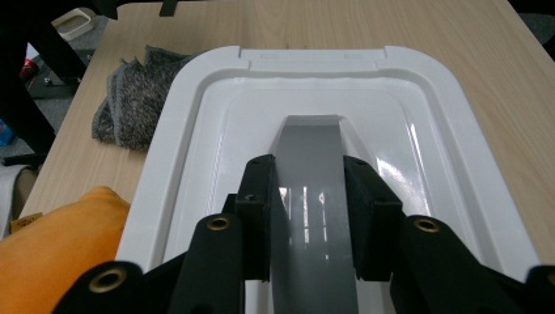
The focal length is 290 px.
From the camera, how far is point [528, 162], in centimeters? 28.7 centimetres
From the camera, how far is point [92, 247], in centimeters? 16.2 centimetres
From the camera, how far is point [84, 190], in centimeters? 28.0 centimetres
